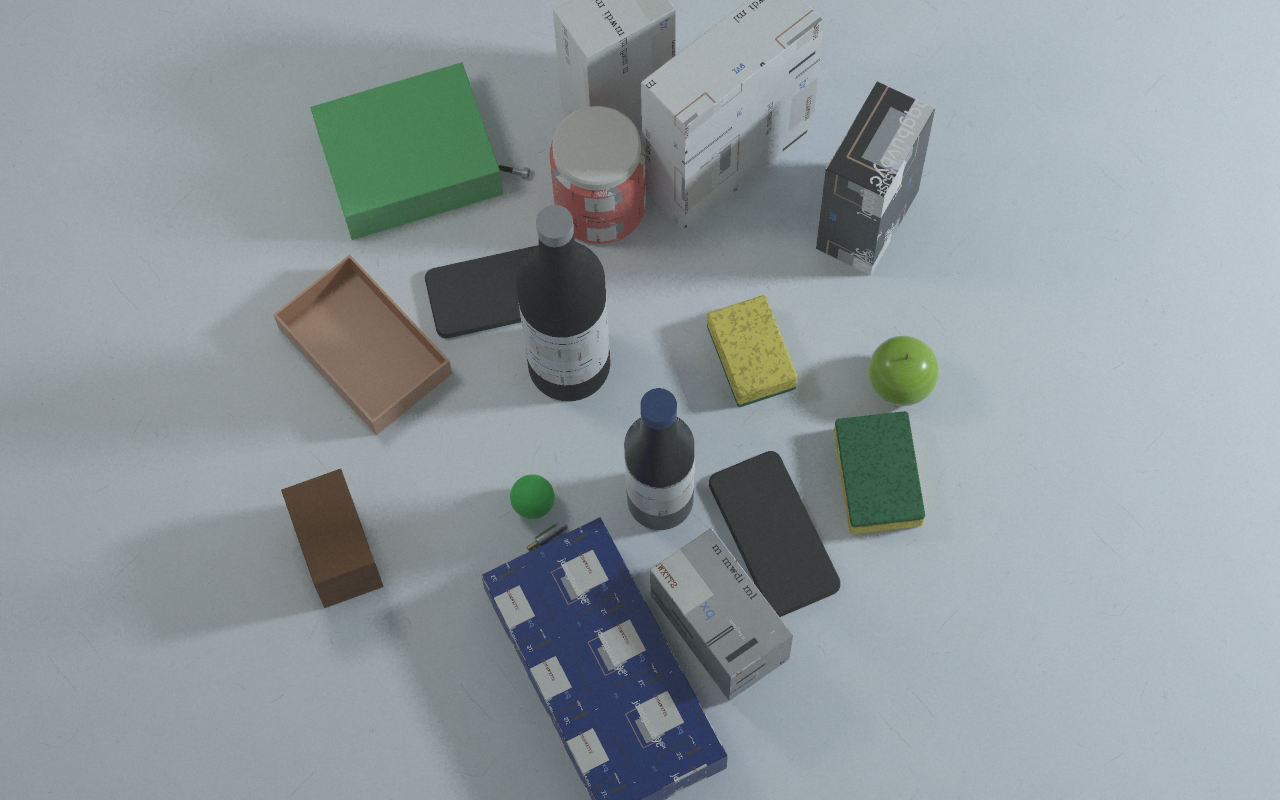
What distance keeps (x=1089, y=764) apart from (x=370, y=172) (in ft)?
2.76

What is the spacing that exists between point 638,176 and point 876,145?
219mm

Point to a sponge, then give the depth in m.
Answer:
[879,472], 2.240 m

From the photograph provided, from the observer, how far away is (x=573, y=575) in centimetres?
218.5

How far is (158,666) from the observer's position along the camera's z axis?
7.251 ft

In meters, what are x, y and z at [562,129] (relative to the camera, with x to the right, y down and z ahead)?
(-0.070, -0.243, 2.259)

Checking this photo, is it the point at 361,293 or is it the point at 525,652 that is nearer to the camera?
the point at 525,652

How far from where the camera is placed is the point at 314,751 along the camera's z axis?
2180 millimetres

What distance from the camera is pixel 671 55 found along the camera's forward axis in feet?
7.58

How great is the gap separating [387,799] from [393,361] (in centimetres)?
40.7

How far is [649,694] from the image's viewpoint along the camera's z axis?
214.5 centimetres

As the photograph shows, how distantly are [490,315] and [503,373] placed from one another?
2.23 inches

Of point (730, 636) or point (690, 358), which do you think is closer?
point (730, 636)

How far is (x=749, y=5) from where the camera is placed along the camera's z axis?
7.232ft

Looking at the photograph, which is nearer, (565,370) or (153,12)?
(565,370)

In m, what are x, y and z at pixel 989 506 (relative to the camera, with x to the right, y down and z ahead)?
(0.314, 0.096, 2.254)

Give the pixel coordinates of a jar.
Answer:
(599, 173)

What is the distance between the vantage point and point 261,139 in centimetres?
240.0

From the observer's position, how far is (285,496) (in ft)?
7.19
